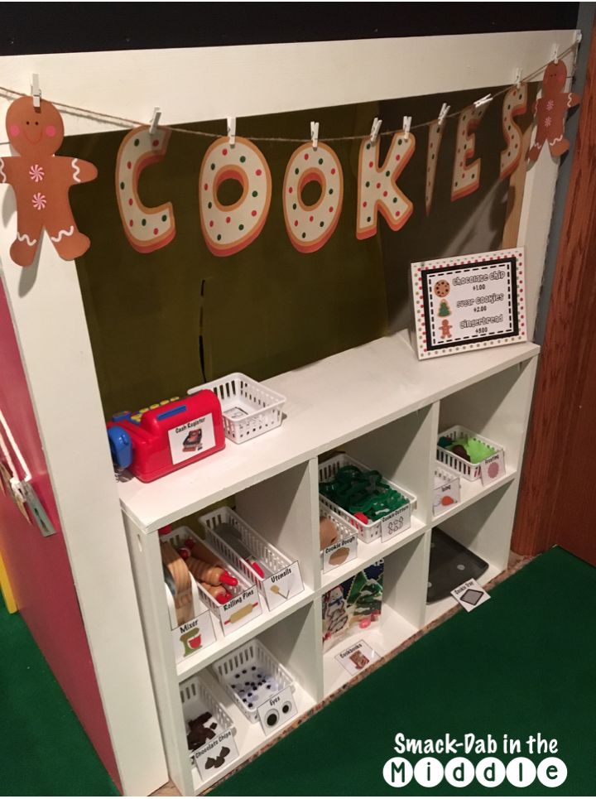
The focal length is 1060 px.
What's the biggest dimension of the white wooden shelf unit at (291, 510)? Report lengths in metres. Just the number.
0.97
Measure the straight-line distance from the white plastic basket at (229, 568) to the white wooden shelf unit at (291, 510). Report lengths in metres. Just the number.
0.17
Estimate the distance between the camera and the white plastic basket at (229, 568). Report lengths in metres. Just the number.
1.97
